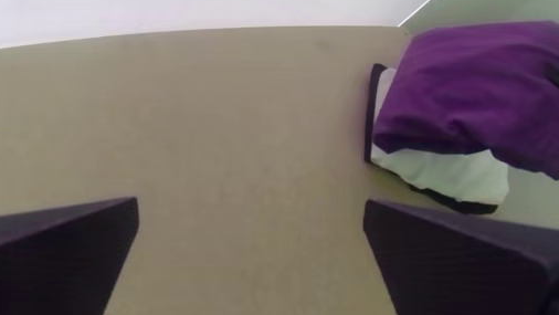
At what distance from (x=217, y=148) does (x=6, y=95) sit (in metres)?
0.239

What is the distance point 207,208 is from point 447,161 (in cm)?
38.3

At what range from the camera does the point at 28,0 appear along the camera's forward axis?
0.390m

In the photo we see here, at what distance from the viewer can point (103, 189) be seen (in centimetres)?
33.8

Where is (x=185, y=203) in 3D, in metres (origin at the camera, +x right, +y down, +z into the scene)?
(-0.095, 0.048, 0.379)

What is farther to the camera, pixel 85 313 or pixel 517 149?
pixel 517 149

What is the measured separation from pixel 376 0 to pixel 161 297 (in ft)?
2.706

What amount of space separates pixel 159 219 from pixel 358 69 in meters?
0.426

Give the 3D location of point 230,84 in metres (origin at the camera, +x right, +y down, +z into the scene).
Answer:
(-0.062, -0.091, 0.470)

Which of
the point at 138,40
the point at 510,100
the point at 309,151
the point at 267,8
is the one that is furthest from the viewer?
the point at 267,8

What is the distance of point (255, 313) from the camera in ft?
1.224

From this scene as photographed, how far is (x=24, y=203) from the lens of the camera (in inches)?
11.40

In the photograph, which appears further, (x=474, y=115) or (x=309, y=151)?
(x=309, y=151)

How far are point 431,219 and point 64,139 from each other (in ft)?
1.151

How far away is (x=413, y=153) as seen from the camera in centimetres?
52.8

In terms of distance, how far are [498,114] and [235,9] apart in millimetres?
483

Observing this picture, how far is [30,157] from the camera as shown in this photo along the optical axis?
306mm

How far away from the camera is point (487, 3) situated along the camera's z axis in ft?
4.333

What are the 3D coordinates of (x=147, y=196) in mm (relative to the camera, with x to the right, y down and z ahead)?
(-129, 40, 360)

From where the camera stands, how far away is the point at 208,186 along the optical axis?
0.401 m

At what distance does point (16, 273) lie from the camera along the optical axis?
52 millimetres

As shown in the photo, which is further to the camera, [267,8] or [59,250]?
[267,8]

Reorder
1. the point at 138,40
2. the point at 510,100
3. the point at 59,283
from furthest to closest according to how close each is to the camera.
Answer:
1. the point at 138,40
2. the point at 510,100
3. the point at 59,283
